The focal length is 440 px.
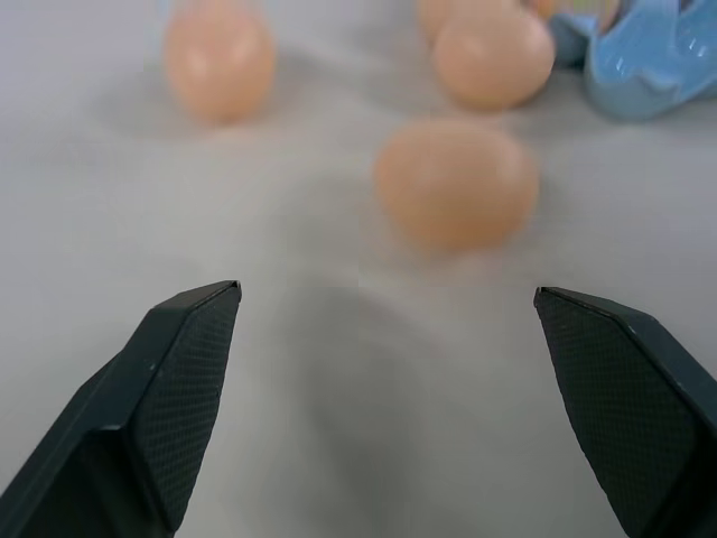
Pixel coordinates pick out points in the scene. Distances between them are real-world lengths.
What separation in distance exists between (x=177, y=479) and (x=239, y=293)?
0.139 ft

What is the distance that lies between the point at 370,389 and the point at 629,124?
6.68 inches

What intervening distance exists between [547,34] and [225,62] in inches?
4.87

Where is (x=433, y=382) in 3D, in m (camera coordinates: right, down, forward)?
(0.020, 0.030, 0.118)

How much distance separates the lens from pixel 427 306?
0.132m

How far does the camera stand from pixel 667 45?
0.185 m

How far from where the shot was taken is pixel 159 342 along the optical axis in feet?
0.222

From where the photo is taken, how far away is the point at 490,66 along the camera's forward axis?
173 millimetres

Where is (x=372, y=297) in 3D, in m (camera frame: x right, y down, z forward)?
(0.004, 0.008, 0.133)

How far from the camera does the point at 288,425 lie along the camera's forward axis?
4.21 inches

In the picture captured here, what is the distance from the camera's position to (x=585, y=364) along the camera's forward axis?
81 millimetres

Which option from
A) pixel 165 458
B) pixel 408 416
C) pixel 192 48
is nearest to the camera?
pixel 165 458

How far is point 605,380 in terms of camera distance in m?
0.075

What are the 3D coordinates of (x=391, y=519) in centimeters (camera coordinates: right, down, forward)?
(0.7, 5.4, 9.5)

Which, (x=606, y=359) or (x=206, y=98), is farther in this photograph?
(x=206, y=98)

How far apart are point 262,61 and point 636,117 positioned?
0.162 metres

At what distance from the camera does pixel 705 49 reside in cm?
18.6

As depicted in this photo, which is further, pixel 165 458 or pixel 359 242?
pixel 359 242

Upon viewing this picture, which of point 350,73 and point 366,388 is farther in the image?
point 350,73

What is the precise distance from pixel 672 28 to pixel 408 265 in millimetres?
165

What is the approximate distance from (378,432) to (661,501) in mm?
62

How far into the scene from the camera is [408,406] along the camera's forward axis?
114mm

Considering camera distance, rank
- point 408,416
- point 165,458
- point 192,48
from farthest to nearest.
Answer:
point 192,48 → point 408,416 → point 165,458
